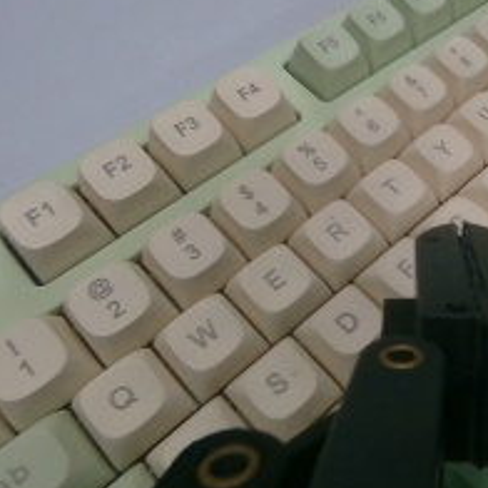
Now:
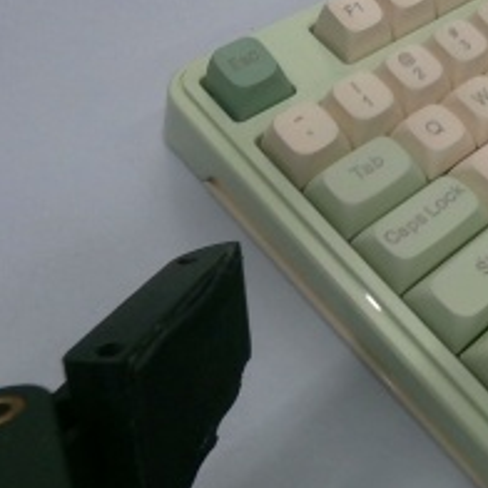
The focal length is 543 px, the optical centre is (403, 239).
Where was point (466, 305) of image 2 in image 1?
out of view
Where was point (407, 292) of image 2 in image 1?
out of view
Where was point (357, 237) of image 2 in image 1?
out of view
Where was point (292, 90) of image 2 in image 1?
out of view
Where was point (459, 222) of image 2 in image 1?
out of view
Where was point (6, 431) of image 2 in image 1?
on the gripper
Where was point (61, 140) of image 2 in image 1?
out of view
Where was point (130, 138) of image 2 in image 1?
out of view
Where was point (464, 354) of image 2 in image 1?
out of view
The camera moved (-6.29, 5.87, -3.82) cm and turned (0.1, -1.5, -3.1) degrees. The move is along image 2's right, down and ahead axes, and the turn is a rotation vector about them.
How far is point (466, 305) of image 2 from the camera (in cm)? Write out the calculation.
In image 1: out of view, so can't triangulate
Depth ≈ 12.0 cm
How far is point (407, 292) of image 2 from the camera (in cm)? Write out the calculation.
In image 1: out of view, so can't triangulate
Depth ≈ 12.8 cm
